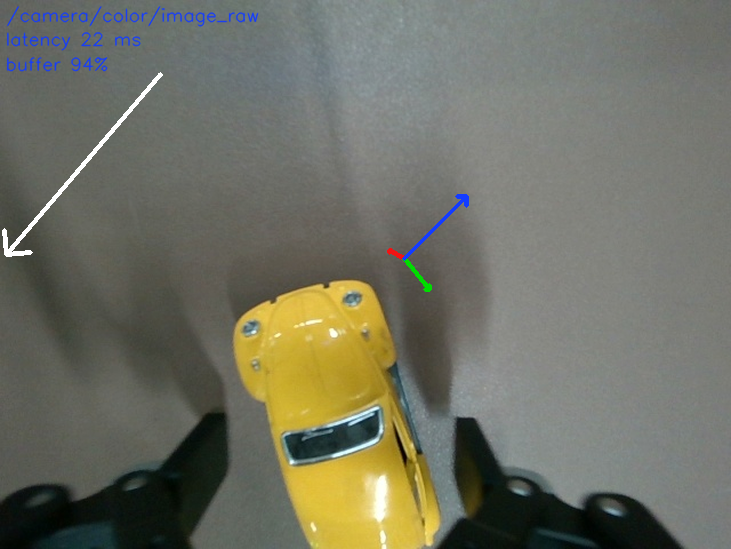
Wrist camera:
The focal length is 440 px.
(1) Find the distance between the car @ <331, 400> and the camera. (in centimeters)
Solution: 12.1 cm
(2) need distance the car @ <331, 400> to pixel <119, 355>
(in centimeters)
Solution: 7.7 cm
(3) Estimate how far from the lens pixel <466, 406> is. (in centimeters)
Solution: 15.8 cm
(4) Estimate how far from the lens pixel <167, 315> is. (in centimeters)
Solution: 14.3 cm
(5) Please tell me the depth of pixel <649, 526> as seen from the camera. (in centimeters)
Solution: 9.4 cm
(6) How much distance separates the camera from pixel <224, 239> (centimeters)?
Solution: 13.8 cm
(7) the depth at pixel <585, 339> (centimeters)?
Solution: 15.5 cm
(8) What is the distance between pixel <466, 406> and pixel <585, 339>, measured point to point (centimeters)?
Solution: 4.8 cm
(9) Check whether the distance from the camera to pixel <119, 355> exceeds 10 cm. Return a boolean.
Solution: true
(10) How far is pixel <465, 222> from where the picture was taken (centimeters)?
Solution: 14.2 cm
